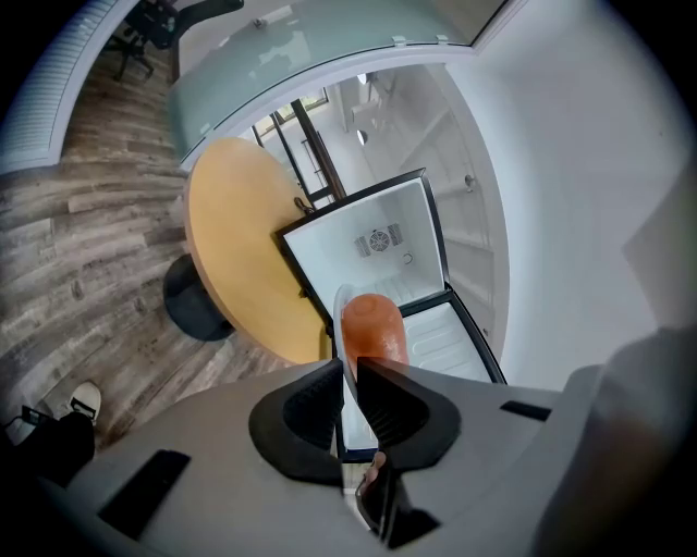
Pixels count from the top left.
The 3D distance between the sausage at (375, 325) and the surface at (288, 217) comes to 65 cm.
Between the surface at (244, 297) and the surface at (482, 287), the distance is 366 cm.
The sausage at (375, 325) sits 11 cm from the camera.
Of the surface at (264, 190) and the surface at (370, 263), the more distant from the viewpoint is the surface at (370, 263).
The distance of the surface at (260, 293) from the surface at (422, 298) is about 49 cm.
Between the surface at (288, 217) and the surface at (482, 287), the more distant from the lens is the surface at (482, 287).
